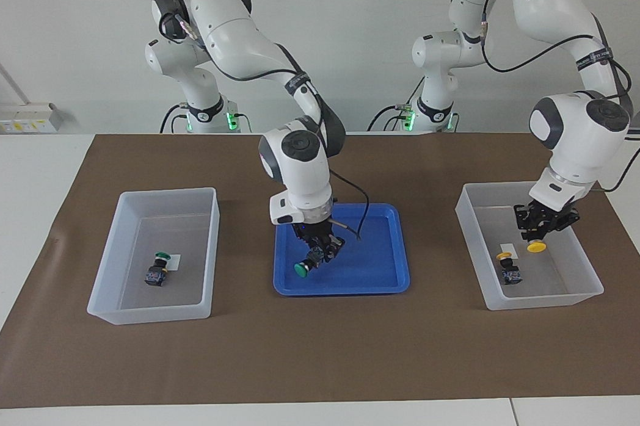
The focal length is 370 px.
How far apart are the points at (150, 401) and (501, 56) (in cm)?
189.9
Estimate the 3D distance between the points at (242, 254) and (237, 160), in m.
0.335
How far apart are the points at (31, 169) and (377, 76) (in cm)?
143.1
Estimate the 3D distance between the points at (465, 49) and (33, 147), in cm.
136.6
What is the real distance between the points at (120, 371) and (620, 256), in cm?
126.5
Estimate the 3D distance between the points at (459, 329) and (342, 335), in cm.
27.3
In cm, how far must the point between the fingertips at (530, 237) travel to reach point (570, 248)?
12.4
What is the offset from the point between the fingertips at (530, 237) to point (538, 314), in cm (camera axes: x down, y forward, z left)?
18.5, 0.5, -2.0
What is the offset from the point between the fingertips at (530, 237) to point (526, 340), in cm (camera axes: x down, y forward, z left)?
23.5, -3.4, 2.8
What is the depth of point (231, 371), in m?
0.810
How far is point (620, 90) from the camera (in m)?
0.714
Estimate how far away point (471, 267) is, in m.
0.962
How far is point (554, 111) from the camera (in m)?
0.702
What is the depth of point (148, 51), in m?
1.065
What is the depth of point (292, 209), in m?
0.740
